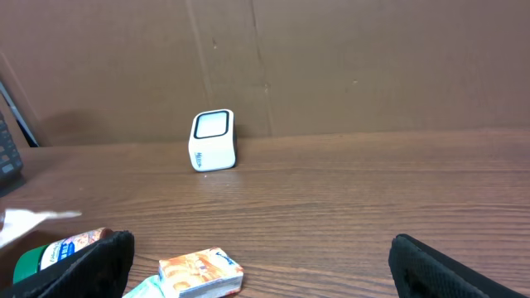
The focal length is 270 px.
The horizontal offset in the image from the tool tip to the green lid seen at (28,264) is 9.7 inches left.
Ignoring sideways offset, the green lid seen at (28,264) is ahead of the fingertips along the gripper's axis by 5.1 inches.
